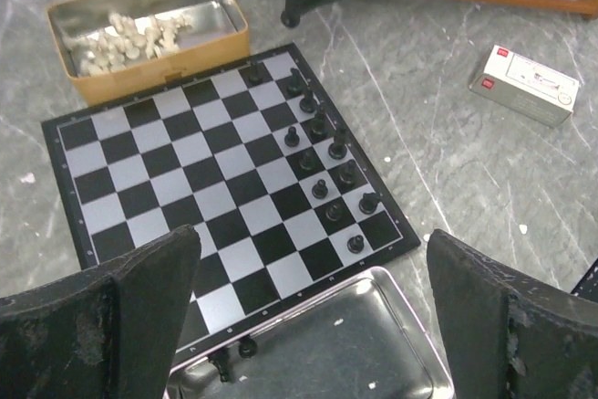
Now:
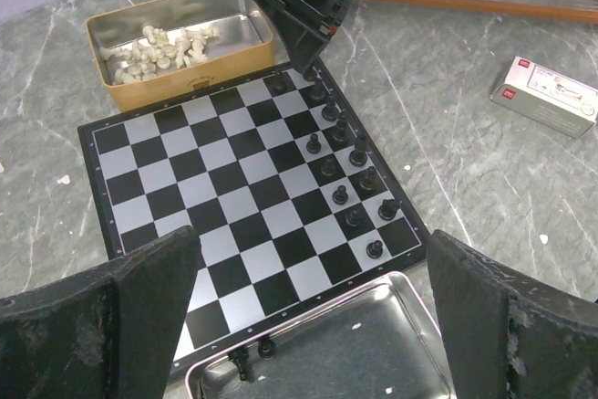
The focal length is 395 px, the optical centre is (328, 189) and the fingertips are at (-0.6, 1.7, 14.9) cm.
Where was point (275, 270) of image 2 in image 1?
[255, 268]
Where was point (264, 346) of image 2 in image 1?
[245, 346]
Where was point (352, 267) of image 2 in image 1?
[333, 262]
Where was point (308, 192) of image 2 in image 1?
[287, 186]
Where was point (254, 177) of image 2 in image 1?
[231, 172]
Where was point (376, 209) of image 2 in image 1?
[356, 203]
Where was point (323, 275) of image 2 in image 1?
[303, 271]
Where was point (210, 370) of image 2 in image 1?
[189, 372]
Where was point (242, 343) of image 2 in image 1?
[223, 344]
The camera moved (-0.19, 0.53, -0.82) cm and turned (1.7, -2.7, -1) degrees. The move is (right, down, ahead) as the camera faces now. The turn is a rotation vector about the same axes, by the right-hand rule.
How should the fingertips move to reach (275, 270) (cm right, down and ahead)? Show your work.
Same point in image 1: (255, 268)
Lens distortion: small
With the camera's turn undone = (255, 268) rotated by (-1.7, 2.7, 1) degrees = (272, 278)
Disparity in y = 278 − 270 = 8 px, too small to triangulate
Depth ≈ 35.9 cm
Right of the camera = (x − centre x) × depth / focal length = (275 − 328) × 35.9 / 395 = -4.8 cm
Down from the camera = (y − centre y) × depth / focal length = (270 − 189) × 35.9 / 395 = 7.4 cm
Offset = (right, down, depth) − fingertips = (-4.8, 7.4, 35.9) − (-0.6, 1.7, 14.9) = (-4.2, 5.7, 21.0) cm
Would closing now pinch that exact spot? no
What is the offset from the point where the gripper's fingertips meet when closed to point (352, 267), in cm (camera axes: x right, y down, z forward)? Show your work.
Same point in image 1: (333, 262)
Lens distortion: small
With the camera's turn undone = (333, 262) rotated by (-1.7, 2.7, 1) degrees = (350, 275)
Disparity in y = 275 − 267 = 8 px, too small to triangulate
Depth ≈ 36.5 cm
Right of the camera = (x − centre x) × depth / focal length = (352 − 328) × 36.5 / 395 = 2.2 cm
Down from the camera = (y − centre y) × depth / focal length = (267 − 189) × 36.5 / 395 = 7.2 cm
Offset = (right, down, depth) − fingertips = (2.2, 7.2, 36.5) − (-0.6, 1.7, 14.9) = (2.8, 5.5, 21.6) cm
Would closing now pinch that exact spot? no
